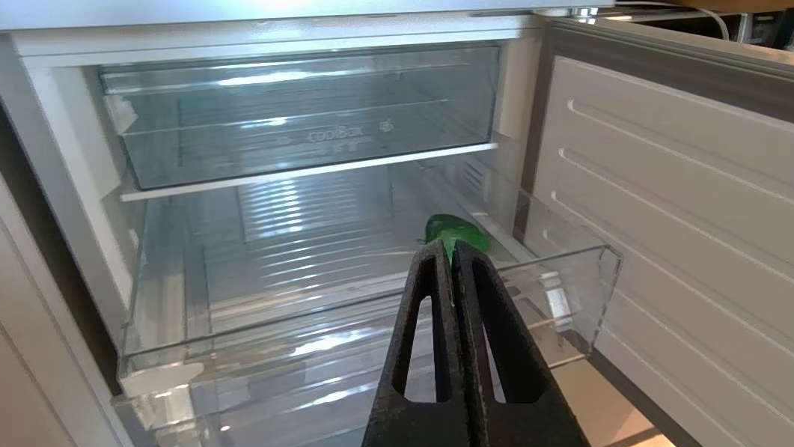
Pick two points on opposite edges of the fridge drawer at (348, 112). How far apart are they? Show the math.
Actual size ~ 43.3 cm
Endpoints: (115, 128), (493, 103)
Size in the image = sqrt((493 - 115)**2 + (128 - 103)**2) = 379 px
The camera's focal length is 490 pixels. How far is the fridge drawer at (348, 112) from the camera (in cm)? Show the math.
Distance from the camera = focal length * actual size / size in the image = 490 * 43.3 / 379 = 56.0 cm
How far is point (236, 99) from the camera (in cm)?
50.3
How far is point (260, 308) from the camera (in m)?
0.622
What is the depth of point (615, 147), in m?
0.472
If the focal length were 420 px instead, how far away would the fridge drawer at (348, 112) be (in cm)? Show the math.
Distance from the camera = focal length * actual size / size in the image = 420 * 43.3 / 379 = 48.0 cm
